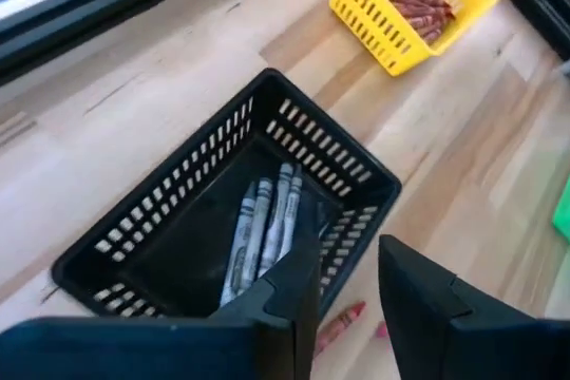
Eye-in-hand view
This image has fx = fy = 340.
which is further from the gripper's fingertips, the yellow bin near column 376, row 22 or the grey crayon near column 242, row 230? give the object's name. -> the yellow bin
If the grey crayon near column 242, row 230 stays put, which way does the red crayon near column 338, row 325 go to reach it, right or left? -> left
If the red crayon near column 338, row 325 were slid to the grey crayon near column 242, row 230, which way would it move in the image, down or up? -> up
